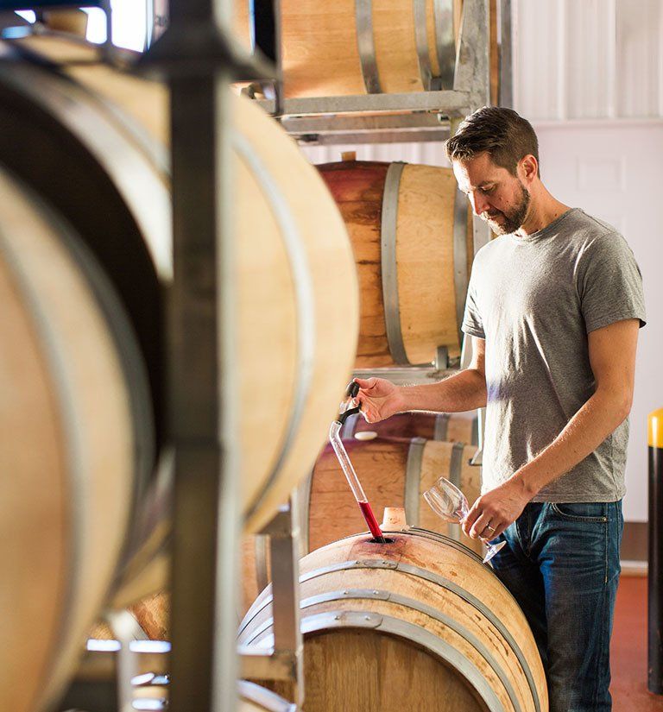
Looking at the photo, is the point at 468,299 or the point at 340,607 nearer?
the point at 340,607

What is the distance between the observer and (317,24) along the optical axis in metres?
2.89

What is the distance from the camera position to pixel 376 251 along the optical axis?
3.02 m

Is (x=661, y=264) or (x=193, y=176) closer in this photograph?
(x=193, y=176)

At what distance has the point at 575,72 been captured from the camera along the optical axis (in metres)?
6.21

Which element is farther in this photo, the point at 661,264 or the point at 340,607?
the point at 661,264

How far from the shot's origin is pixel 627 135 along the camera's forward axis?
630 centimetres

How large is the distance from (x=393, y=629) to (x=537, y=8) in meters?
5.64

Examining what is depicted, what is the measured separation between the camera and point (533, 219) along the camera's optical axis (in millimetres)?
2451

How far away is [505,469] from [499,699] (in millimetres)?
847

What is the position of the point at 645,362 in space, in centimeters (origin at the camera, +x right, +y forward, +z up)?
(229, 623, -4)

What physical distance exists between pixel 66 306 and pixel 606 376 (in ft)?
6.10

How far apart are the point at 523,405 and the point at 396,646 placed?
3.06 ft

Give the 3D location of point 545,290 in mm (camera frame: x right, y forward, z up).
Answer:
(586, 2348, 180)

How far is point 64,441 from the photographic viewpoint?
1.63ft

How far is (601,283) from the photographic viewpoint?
88.0 inches

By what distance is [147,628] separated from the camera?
240 cm

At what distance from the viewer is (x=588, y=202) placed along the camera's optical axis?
250 inches

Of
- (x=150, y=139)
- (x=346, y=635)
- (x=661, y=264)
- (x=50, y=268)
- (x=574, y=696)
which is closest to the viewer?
(x=50, y=268)

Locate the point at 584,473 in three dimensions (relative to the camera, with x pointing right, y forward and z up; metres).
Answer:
(0.67, 2.28, -0.31)

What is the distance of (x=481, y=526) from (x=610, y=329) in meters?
0.61

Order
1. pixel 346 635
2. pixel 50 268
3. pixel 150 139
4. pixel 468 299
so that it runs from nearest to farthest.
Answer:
pixel 50 268 → pixel 150 139 → pixel 346 635 → pixel 468 299

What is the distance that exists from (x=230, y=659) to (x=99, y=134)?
1.27ft
